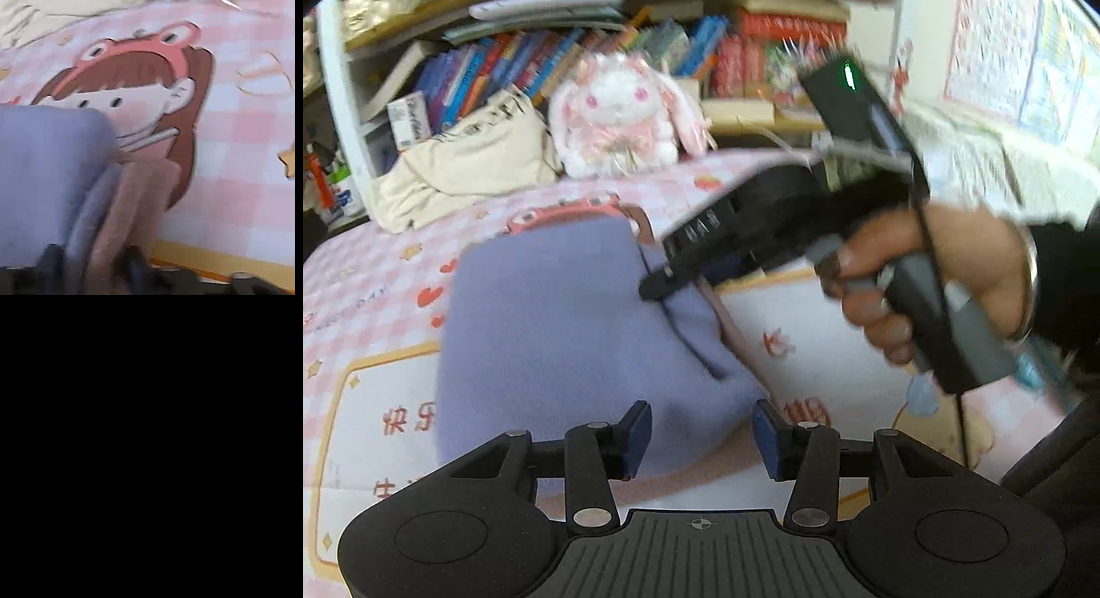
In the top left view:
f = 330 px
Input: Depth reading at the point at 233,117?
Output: 21.3 cm
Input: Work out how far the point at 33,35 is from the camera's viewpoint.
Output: 45.7 cm
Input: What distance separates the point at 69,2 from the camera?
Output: 42.0 cm
